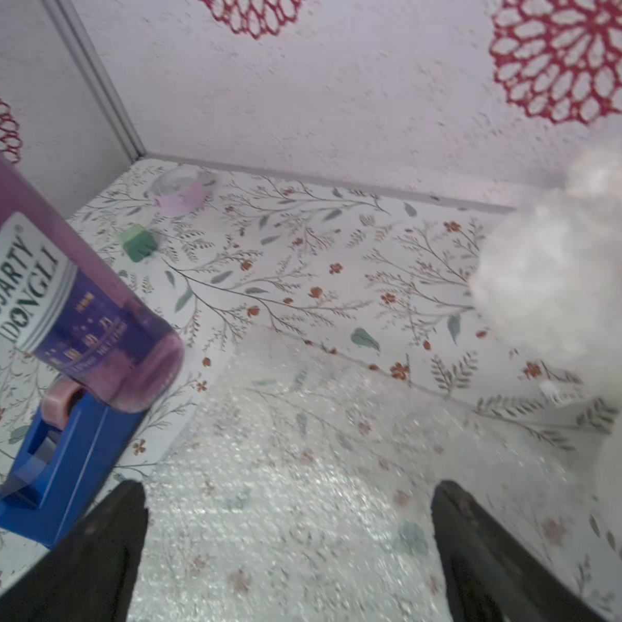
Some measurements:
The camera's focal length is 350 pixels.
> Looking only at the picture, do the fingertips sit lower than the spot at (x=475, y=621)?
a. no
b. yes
a. no
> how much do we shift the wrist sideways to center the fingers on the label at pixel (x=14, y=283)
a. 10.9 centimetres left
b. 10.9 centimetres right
a. 10.9 centimetres left
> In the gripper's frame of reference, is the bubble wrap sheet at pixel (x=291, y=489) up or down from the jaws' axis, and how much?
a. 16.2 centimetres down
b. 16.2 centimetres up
a. 16.2 centimetres down
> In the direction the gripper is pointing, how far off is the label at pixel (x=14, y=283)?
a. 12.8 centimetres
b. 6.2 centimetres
b. 6.2 centimetres
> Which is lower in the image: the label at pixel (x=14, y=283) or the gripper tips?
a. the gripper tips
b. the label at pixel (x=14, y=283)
a. the gripper tips
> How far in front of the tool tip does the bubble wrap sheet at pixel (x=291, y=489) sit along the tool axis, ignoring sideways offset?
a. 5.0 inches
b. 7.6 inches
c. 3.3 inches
a. 5.0 inches
